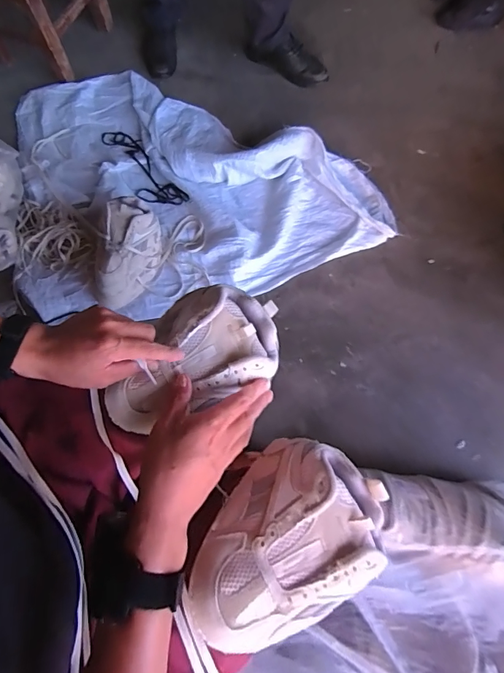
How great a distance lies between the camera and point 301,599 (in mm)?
438

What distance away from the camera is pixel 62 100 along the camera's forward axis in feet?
2.872

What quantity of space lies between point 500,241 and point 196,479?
98.0cm

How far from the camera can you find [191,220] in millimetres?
924

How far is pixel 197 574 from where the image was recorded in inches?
17.02

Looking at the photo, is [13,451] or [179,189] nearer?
[13,451]

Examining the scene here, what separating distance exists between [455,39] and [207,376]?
130.1cm

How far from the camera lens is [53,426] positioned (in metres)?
0.440

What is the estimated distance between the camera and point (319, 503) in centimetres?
43.9

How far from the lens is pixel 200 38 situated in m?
0.940

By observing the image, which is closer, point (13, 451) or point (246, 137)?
point (13, 451)

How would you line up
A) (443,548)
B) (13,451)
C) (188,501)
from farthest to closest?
(443,548) → (13,451) → (188,501)

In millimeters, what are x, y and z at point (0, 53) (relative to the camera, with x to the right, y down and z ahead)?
(-711, -792, 819)

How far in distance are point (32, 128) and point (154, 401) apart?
3.036ft

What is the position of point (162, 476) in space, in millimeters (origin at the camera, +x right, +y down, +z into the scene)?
(-84, 115, 369)

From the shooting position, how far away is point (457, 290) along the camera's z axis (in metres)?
1.007

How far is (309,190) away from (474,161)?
0.459 m

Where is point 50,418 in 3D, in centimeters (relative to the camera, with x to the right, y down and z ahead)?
(-23.7, 8.8, 44.5)

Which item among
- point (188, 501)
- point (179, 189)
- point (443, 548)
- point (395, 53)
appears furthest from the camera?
point (395, 53)

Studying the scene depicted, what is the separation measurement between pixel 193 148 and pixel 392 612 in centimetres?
97.3

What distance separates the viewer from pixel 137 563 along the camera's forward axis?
344 millimetres

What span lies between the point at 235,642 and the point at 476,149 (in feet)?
3.857
